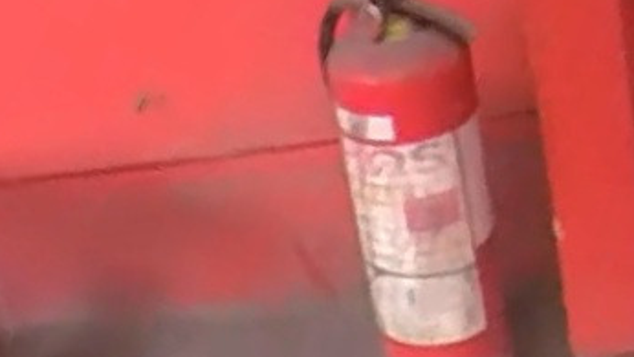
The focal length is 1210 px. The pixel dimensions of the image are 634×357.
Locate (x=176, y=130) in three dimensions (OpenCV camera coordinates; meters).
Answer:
(-0.164, -0.056, 1.445)

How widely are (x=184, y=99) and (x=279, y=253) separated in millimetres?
212

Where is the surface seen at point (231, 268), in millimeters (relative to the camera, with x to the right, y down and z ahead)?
(-102, 108, 1472)

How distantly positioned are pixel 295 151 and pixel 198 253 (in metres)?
0.195

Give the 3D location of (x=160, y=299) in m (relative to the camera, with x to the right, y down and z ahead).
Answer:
(-0.190, 0.148, 1.502)

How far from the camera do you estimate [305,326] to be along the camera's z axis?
1.456 m

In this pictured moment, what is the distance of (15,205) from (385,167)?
23.49 inches

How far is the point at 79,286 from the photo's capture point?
4.955 ft

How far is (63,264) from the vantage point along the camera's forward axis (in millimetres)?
1513

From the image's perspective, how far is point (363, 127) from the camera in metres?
1.090

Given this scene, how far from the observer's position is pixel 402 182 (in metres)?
1.101

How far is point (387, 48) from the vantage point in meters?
1.078

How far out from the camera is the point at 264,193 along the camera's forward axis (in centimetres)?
142.6

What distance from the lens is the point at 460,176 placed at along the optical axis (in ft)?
3.549

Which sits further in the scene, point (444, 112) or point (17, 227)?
point (17, 227)

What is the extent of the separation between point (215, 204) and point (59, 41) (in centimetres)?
26.9

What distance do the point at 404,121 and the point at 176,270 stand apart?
1.686 ft

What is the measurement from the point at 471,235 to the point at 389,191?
0.089 m

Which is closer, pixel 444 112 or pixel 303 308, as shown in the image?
pixel 444 112

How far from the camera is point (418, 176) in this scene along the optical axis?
109.3 cm
